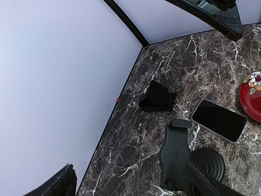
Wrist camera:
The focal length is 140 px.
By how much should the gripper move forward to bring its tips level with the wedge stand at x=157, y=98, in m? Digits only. 0.321
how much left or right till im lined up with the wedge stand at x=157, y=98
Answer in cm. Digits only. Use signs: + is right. +8.7
